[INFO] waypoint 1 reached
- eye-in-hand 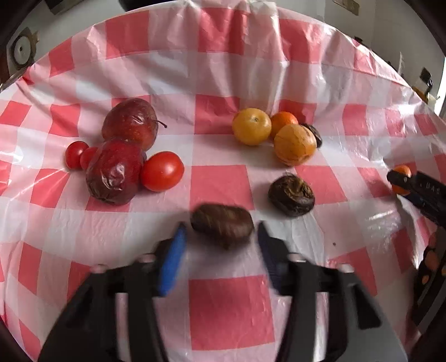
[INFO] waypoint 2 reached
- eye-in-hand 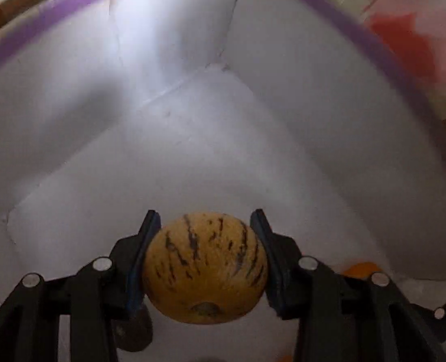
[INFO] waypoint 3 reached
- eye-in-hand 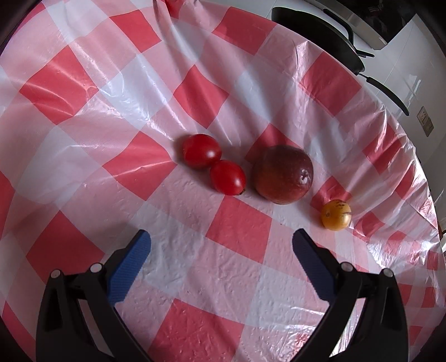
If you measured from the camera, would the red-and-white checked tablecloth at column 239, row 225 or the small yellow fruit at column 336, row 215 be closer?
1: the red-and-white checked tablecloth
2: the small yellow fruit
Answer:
1: the red-and-white checked tablecloth
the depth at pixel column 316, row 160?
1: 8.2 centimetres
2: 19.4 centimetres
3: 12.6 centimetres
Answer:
2: 19.4 centimetres
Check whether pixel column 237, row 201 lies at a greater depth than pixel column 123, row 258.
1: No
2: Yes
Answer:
2: Yes
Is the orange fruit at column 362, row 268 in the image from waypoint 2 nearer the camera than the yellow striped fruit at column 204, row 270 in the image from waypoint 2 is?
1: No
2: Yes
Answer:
1: No
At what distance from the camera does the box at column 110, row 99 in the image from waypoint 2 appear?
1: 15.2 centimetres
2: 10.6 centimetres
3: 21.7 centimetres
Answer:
1: 15.2 centimetres
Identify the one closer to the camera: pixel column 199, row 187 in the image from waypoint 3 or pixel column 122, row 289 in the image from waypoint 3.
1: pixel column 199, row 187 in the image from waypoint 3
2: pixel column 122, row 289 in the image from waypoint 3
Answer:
2: pixel column 122, row 289 in the image from waypoint 3
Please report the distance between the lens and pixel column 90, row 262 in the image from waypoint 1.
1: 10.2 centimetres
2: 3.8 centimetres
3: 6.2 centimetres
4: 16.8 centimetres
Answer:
1: 10.2 centimetres
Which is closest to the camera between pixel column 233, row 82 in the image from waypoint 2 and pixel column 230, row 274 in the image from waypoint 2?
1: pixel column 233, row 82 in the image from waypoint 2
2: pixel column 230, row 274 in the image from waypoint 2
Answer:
2: pixel column 230, row 274 in the image from waypoint 2
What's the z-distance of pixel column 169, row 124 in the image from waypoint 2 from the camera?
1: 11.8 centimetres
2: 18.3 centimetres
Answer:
2: 18.3 centimetres
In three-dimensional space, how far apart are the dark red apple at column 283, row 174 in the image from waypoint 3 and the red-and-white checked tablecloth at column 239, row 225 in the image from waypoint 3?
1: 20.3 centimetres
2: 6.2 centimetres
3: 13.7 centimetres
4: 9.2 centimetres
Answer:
2: 6.2 centimetres
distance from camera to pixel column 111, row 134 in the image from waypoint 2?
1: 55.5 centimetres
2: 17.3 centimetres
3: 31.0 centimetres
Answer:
2: 17.3 centimetres
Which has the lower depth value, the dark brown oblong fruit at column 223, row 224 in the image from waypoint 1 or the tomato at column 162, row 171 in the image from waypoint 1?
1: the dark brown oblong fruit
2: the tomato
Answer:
1: the dark brown oblong fruit
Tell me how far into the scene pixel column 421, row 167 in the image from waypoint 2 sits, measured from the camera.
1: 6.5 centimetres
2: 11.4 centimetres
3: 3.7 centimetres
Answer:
2: 11.4 centimetres
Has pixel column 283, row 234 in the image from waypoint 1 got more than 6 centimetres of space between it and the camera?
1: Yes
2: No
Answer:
1: Yes
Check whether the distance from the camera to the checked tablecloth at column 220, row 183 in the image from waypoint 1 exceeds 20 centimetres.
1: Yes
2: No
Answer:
2: No
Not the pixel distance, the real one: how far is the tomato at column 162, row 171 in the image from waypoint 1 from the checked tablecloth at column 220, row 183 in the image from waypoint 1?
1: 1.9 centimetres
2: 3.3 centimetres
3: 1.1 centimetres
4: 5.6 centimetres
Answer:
4: 5.6 centimetres
